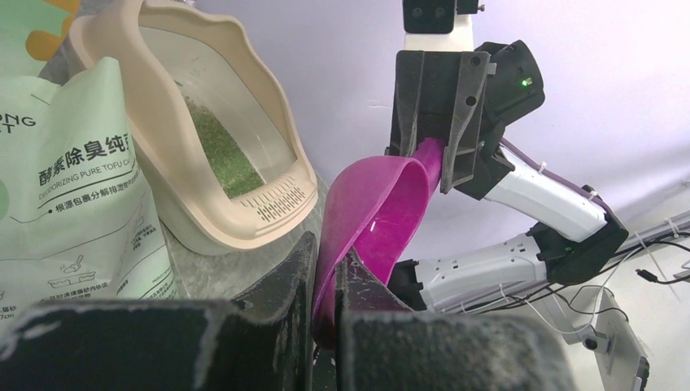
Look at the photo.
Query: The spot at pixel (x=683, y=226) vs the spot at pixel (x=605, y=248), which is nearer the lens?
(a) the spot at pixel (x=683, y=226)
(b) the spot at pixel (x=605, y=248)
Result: (b)
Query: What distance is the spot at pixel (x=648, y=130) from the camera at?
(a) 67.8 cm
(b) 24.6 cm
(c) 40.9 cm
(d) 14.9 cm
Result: (a)
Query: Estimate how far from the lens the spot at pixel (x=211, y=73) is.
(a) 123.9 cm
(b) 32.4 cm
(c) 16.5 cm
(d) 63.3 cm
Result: (d)
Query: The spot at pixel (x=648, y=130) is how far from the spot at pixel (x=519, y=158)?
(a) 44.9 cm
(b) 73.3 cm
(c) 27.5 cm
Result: (a)
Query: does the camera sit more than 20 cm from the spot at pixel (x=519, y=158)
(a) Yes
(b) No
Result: (a)
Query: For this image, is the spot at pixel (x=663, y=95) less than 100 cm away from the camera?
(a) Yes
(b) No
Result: (a)
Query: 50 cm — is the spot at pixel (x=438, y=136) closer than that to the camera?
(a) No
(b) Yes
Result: (b)
